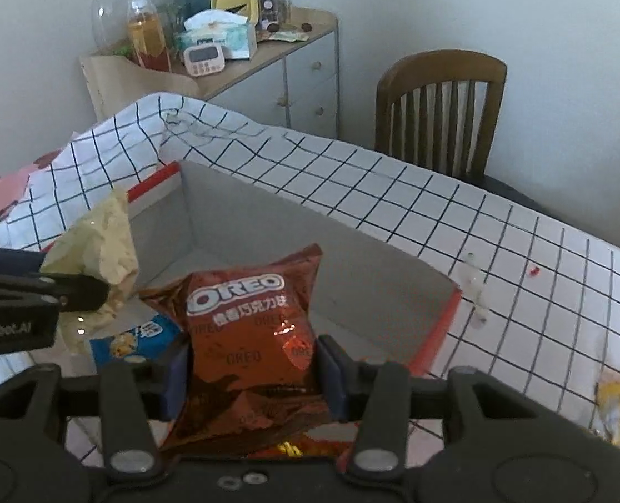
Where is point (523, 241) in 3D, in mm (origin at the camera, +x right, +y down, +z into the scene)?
(254, -11, 442)

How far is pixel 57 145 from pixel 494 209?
0.876 m

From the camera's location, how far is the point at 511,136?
3.380ft

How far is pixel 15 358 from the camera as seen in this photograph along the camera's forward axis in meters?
0.315

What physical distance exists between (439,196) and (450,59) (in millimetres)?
551

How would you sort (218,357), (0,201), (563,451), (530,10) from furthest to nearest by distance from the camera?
(530,10) > (0,201) > (218,357) > (563,451)

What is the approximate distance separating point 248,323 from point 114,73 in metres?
0.785

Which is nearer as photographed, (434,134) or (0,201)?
(0,201)

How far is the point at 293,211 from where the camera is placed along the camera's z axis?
1.068ft

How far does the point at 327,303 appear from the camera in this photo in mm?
359

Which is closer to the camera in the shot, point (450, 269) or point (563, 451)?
point (563, 451)

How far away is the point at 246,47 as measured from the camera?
0.793 metres

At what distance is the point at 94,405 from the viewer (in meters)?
0.079

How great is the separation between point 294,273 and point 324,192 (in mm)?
364

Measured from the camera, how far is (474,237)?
44.8 cm

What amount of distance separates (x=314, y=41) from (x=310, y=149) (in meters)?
0.547

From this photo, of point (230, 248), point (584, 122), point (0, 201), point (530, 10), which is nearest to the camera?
point (230, 248)

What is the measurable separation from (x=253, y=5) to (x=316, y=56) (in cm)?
21.5

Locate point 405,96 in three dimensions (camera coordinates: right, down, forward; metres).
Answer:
(0.225, -0.351, 0.885)

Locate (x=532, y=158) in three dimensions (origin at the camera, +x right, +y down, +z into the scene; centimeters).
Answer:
(64.2, -25.8, 103.6)

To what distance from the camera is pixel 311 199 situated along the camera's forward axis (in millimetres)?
497

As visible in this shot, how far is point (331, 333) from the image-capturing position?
359 millimetres

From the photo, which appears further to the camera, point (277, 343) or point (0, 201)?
point (0, 201)
